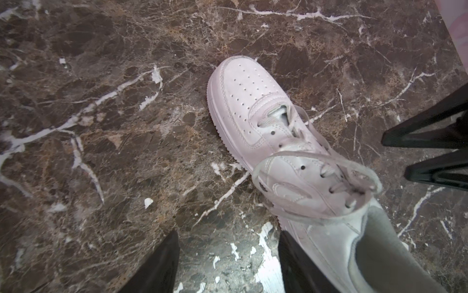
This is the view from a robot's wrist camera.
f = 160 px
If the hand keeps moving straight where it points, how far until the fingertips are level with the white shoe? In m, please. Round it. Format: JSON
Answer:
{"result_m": 0.04}
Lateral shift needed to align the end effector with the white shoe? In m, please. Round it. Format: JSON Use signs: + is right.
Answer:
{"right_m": 0.08}
